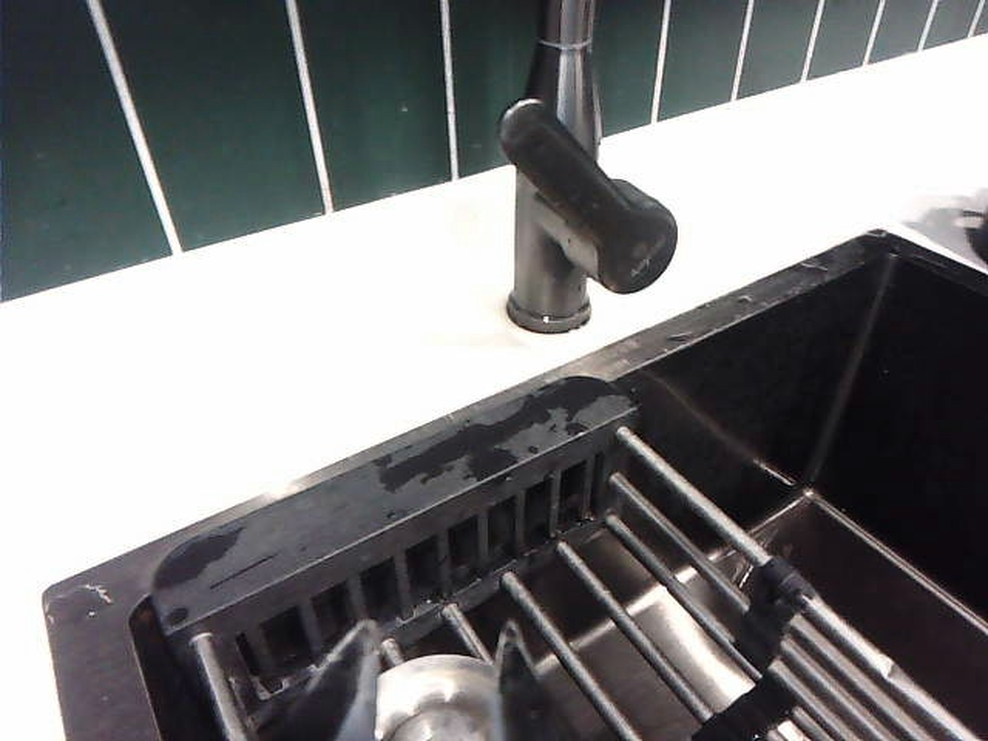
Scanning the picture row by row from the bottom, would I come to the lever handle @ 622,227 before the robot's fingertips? No.
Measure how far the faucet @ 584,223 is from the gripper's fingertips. 21.2 centimetres.
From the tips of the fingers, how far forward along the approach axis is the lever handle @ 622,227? 21.4 centimetres.
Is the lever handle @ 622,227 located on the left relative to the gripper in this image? No.
